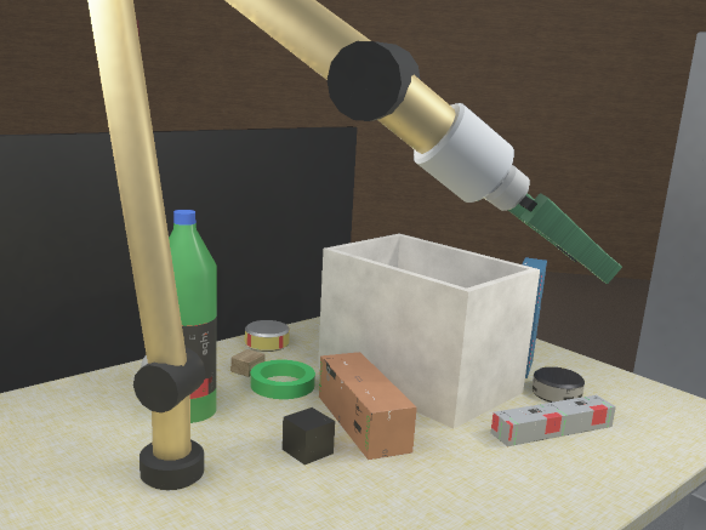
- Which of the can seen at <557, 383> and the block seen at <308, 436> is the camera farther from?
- the can
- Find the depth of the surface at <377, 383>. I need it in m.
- 1.085 metres
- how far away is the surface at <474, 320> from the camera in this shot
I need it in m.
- 1.090 metres
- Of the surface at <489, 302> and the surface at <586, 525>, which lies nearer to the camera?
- the surface at <586, 525>
